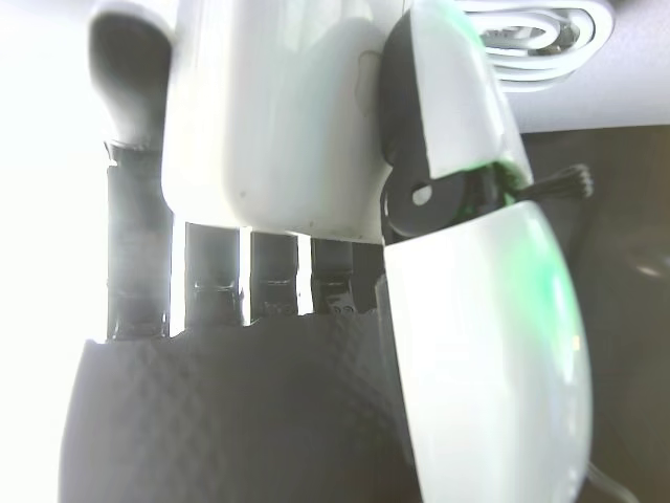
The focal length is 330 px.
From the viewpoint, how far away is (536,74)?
0.751ft

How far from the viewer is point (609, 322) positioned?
1.859 ft

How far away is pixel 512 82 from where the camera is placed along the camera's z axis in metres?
0.236

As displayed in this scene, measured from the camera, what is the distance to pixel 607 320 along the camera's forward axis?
0.569 m

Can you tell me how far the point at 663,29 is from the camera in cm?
24.0

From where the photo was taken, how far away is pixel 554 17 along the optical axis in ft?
0.632

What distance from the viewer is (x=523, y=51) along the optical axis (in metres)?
0.219

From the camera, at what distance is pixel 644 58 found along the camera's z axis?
0.940 ft

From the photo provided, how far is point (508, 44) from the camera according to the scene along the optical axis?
0.215 metres
